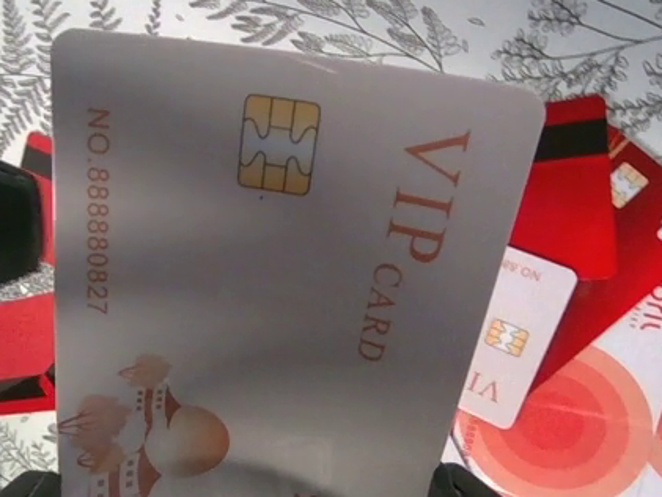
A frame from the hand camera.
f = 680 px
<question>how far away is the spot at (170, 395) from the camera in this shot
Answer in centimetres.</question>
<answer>Approx. 9.1 cm.</answer>
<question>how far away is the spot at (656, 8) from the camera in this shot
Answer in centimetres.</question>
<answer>Approx. 20.8 cm.</answer>
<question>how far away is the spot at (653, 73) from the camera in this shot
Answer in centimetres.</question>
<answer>Approx. 20.9 cm.</answer>
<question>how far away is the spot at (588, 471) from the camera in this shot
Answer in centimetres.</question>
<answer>Approx. 21.3 cm.</answer>
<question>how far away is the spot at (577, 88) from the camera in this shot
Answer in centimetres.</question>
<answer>Approx. 21.6 cm.</answer>
